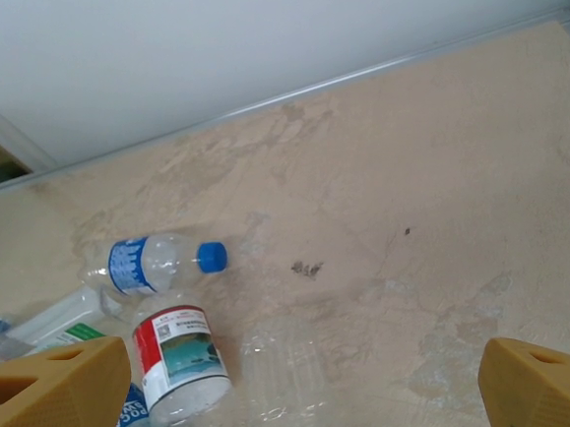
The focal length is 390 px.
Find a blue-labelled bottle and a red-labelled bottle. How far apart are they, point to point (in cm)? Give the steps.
Blue-labelled bottle: pixel (152, 264), depth ≈ 37.9 cm
Red-labelled bottle: pixel (180, 362), depth ≈ 28.7 cm
Offset across the image ≈ 8.4 cm
Depth offset = 37.9 - 28.7 = 9.2 cm
Distance = sqrt(offset across the image^2 + depth offset^2) = sqrt(8.4^2 + 9.2^2) = 12.5 cm
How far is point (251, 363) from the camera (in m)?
0.329
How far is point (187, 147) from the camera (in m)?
0.563
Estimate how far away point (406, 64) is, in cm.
50.3
